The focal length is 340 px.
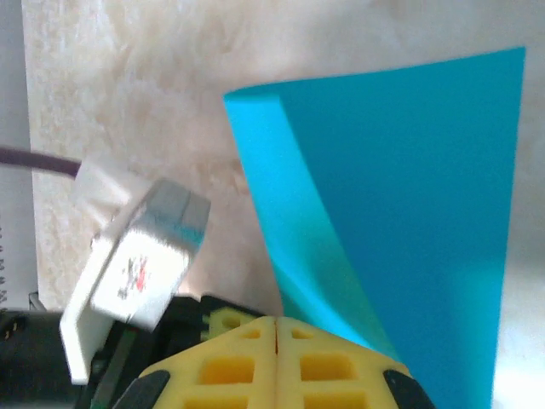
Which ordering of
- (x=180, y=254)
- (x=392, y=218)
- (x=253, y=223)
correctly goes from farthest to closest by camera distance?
(x=253, y=223) > (x=392, y=218) > (x=180, y=254)

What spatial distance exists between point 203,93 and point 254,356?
18.6 centimetres

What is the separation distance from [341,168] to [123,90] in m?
0.233

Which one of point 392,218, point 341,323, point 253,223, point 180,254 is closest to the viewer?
point 180,254

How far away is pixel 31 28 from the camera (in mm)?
473

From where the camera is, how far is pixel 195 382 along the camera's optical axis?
0.202 feet

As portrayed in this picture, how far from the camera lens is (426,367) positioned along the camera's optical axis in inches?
5.30

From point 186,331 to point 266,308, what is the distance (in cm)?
5.7

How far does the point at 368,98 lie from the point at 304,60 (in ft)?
0.135

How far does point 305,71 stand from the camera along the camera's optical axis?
0.162m

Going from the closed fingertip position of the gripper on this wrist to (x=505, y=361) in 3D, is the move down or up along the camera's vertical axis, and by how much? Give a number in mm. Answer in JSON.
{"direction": "down", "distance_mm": 18}

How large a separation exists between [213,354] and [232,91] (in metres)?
0.163

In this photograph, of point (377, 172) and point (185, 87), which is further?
point (185, 87)

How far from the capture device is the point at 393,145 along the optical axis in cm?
13.6

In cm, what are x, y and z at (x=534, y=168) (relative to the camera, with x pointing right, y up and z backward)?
(8.4, 1.3, -10.6)

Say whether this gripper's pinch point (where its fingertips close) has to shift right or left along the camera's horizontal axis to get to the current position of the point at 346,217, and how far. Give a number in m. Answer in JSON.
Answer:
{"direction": "right", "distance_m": 0.033}

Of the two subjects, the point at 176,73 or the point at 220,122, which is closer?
the point at 220,122

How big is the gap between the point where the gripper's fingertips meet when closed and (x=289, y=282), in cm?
8.8

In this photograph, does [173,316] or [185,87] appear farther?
[185,87]

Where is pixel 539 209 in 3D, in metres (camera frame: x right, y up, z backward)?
(0.085, 0.000, -0.106)

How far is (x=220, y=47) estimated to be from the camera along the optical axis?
0.664 ft

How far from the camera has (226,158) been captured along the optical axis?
0.207m

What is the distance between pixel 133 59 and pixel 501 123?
0.891ft

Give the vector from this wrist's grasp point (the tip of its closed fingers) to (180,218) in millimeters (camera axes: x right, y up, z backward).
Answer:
(-31, 32, -17)

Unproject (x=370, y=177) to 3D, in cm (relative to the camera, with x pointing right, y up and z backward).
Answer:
(4.2, 1.3, -14.3)

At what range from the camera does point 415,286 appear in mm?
135

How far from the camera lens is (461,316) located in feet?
0.409
